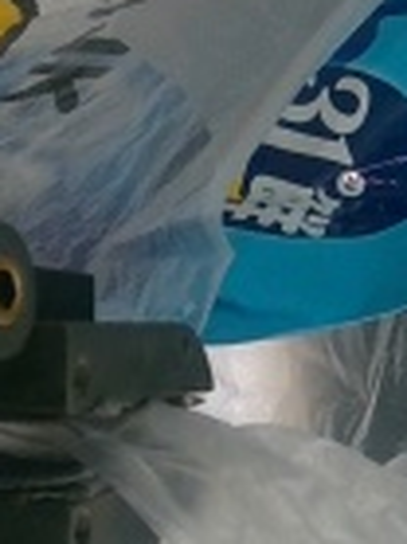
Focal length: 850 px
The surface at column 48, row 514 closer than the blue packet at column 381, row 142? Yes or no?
yes
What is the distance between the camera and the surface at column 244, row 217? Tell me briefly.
Somewhere near 0.19 m.
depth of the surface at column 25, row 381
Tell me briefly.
It's about 0.08 m away.
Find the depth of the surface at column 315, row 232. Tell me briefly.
Depth: 0.18 m.
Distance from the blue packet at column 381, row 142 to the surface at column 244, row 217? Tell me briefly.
About 0.04 m, straight-line.
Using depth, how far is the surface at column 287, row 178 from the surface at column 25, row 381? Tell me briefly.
Straight line: 0.12 m.
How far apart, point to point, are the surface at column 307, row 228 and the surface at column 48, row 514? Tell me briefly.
0.12 m
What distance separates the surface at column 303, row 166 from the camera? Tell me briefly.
0.19 m or so.
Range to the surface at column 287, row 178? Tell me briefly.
0.19 m.
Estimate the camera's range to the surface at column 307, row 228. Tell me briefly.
About 0.18 m from the camera.
